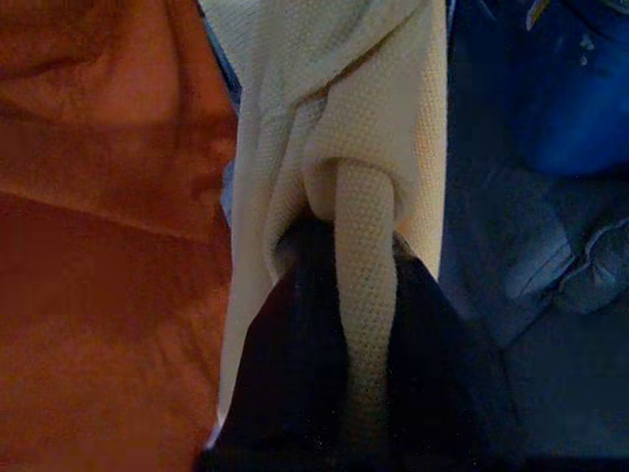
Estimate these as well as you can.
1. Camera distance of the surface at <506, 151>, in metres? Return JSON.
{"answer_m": 0.523}
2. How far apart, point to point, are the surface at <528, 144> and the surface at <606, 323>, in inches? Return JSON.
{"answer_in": 8.6}
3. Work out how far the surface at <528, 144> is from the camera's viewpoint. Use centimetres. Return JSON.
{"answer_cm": 47.8}
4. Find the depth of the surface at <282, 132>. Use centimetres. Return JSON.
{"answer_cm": 8.1}
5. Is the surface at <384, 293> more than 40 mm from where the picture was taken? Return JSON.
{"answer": true}
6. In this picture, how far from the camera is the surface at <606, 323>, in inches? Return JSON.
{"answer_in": 16.7}
